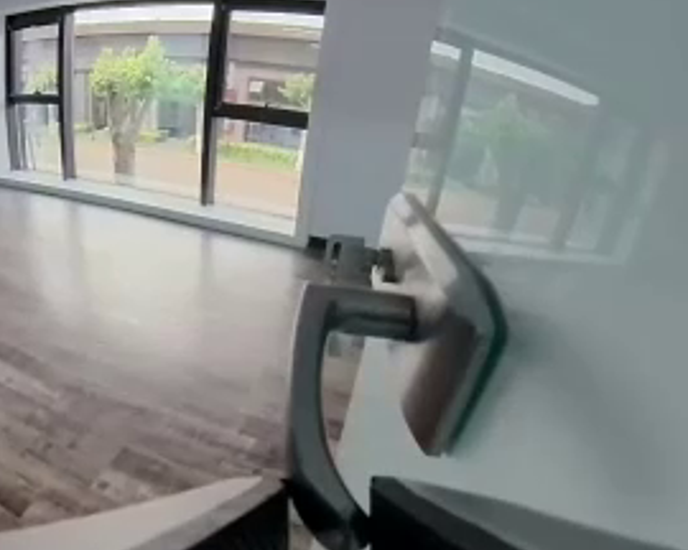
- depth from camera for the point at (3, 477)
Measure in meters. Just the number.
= 0.87
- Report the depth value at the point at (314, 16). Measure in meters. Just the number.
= 2.38
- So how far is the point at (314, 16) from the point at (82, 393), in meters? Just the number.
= 2.63
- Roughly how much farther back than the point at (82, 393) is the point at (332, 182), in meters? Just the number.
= 1.36
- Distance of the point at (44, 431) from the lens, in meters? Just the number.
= 1.06
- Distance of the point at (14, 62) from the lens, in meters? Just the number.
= 2.66
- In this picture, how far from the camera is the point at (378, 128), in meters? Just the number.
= 2.40
